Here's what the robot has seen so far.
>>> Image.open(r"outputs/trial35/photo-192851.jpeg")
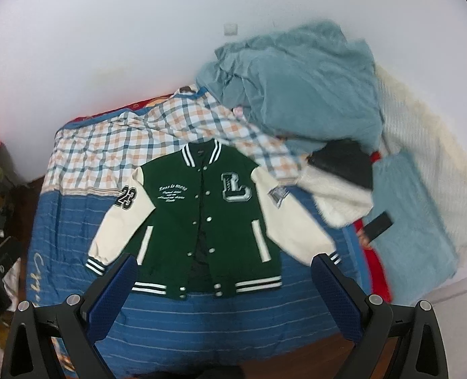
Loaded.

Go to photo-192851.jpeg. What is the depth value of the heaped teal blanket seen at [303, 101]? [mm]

752

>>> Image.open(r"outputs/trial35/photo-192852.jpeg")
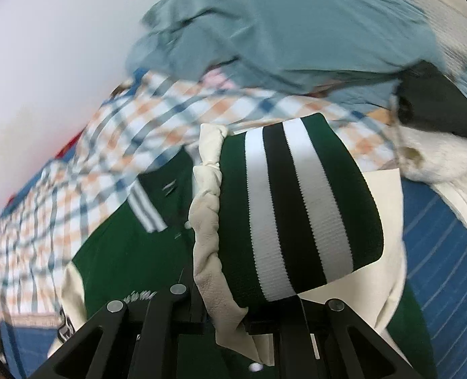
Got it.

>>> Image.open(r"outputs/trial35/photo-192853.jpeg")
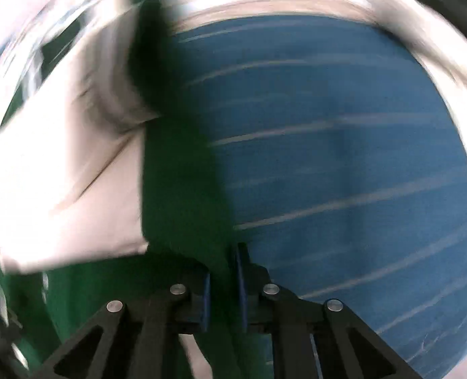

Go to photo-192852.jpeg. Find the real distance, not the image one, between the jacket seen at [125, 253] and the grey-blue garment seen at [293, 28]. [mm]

405

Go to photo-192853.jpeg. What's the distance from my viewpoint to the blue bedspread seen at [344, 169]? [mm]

140

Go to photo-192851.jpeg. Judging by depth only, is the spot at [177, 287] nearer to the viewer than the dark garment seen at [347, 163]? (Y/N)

Y

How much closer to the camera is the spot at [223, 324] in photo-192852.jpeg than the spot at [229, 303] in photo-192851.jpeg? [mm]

544

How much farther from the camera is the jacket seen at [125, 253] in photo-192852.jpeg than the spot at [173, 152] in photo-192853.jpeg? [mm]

67

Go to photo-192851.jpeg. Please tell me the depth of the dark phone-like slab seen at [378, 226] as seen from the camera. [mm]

677

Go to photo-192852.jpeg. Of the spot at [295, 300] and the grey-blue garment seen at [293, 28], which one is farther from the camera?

grey-blue garment seen at [293, 28]

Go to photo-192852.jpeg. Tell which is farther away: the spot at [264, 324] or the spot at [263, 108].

spot at [263, 108]

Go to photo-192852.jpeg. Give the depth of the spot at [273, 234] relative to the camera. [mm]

64

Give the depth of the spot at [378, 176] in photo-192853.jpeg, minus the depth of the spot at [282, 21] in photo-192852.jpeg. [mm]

-125

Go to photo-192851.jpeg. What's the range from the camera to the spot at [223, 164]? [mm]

865

